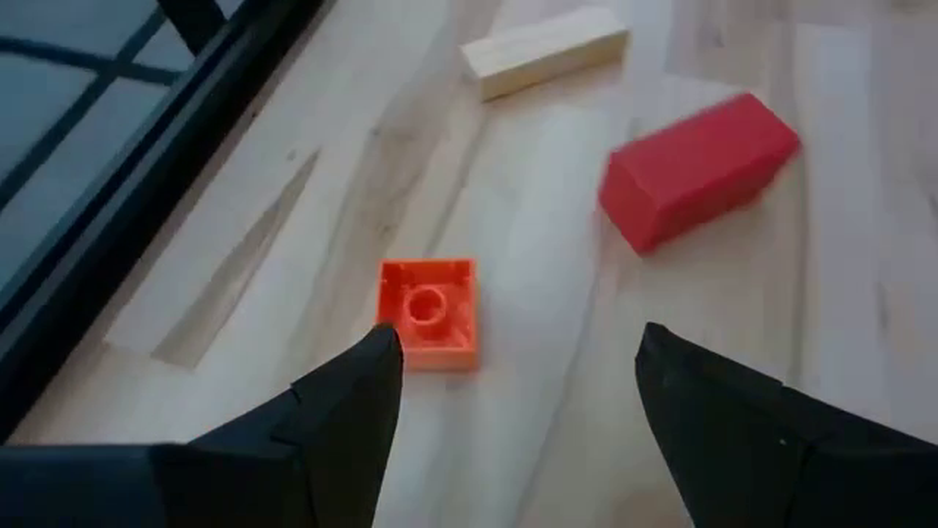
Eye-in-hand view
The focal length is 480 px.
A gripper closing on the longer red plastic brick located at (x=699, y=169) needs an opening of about 1.5 inches.
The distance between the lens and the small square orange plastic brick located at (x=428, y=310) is 6.2 inches.
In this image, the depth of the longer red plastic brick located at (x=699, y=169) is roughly 6.3 inches.
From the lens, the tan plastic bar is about 8.4 inches away.
